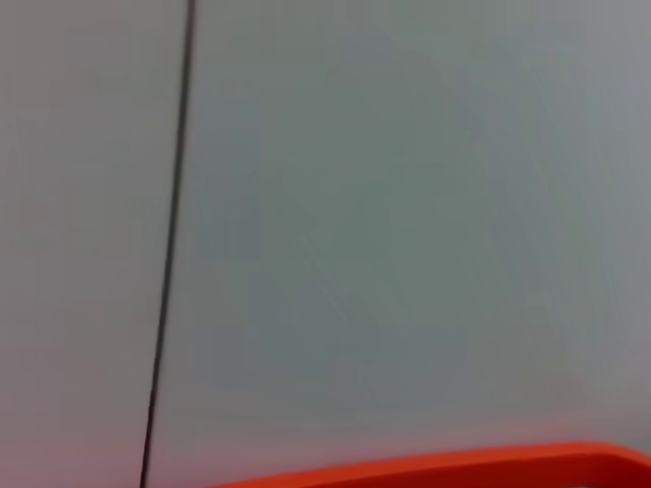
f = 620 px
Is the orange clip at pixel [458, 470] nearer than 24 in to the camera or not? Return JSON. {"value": true}
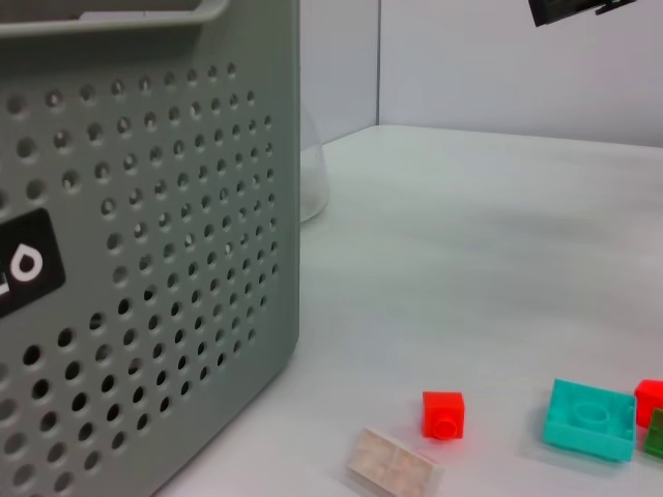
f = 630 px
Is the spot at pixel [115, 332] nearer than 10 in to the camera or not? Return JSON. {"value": true}
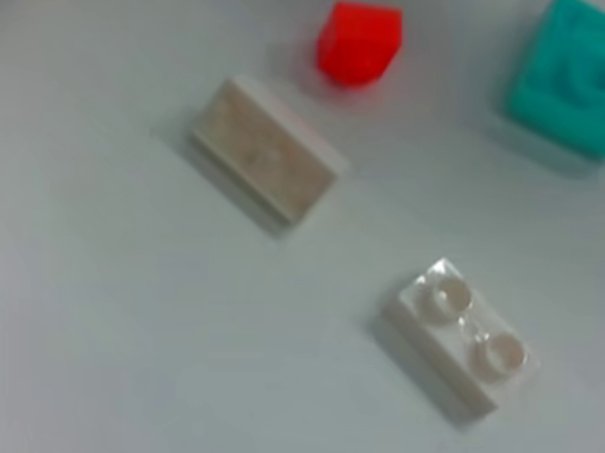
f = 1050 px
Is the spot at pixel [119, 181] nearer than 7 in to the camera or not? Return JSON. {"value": false}
